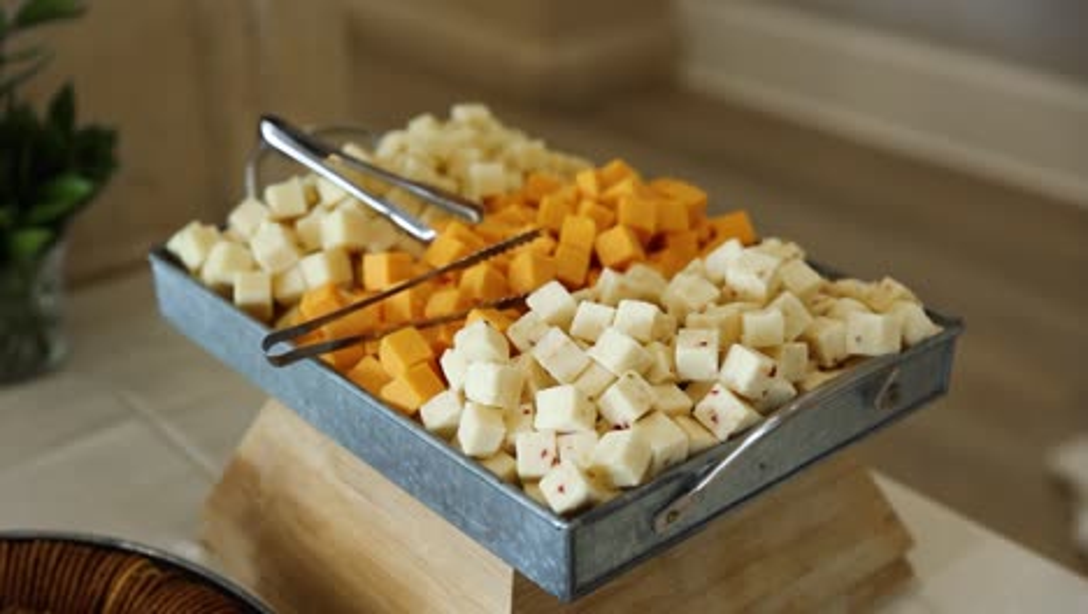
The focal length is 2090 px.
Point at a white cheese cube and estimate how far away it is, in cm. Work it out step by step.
Position in the image: (724, 412)
Edge pixels: (696, 405), (756, 422)
Apparent size = √((756 − 696)² + (422 − 405)²) = 62 px
Actual size ≈ 2.7 cm
Distance from the camera = focal length × actual size / apparent size = 2090 × 2.7 / 62 = 91.0 cm
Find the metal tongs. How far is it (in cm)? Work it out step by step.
Position in the image: (382, 296)
Edge pixels: (266, 357), (540, 231)
Apparent size = √((540 − 266)² + (357 − 231)²) = 302 px
Actual size ≈ 13.7 cm
Distance from the camera = focal length × actual size / apparent size = 2090 × 13.7 / 302 = 94.8 cm
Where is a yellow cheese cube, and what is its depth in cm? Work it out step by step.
Position in the image: (412, 387)
Edge pixels: (387, 401), (435, 373)
Apparent size = √((435 − 387)² + (401 − 373)²) = 56 px
Actual size ≈ 2.5 cm
Distance from the camera = focal length × actual size / apparent size = 2090 × 2.5 / 56 = 93.3 cm
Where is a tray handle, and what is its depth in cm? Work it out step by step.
Position in the image: (749, 443)
Edge pixels: (654, 515), (898, 368)
Apparent size = √((898 − 654)² + (515 − 368)²) = 285 px
Actual size ≈ 12.0 cm
Distance from the camera = focal length × actual size / apparent size = 2090 × 12.0 / 285 = 88.0 cm
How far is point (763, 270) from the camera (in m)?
0.993
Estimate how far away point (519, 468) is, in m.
0.888
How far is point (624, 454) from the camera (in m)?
0.869
